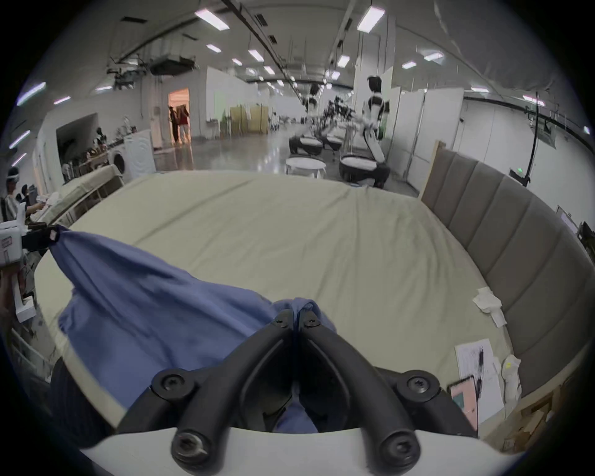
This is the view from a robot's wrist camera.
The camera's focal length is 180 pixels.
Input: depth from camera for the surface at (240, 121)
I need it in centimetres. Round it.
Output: around 613 cm
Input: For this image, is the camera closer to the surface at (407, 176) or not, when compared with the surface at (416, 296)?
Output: no
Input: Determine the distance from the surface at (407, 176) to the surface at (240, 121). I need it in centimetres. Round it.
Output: around 678 cm
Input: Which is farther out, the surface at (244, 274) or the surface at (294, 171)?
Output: the surface at (294, 171)
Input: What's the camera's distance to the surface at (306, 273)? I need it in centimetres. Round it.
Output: around 39 cm
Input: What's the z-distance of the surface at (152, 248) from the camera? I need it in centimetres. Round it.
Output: around 40 cm
